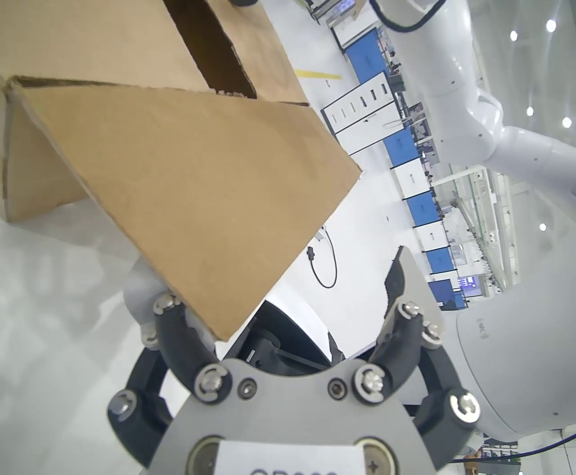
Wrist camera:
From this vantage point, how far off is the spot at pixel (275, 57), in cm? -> Approximately 24.2 cm.
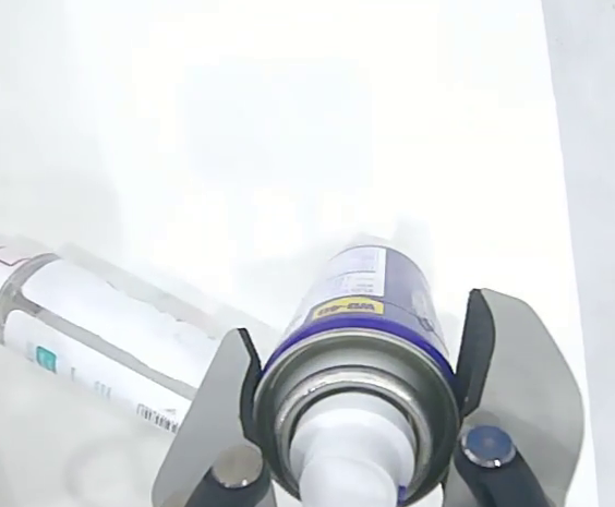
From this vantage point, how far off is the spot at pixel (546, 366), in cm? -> Approximately 9.4 cm.
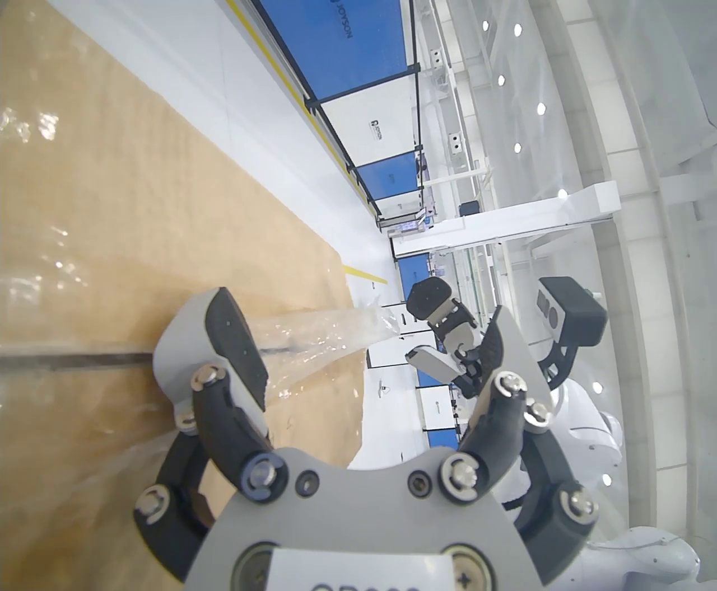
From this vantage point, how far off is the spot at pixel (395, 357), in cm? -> Approximately 304.8 cm.
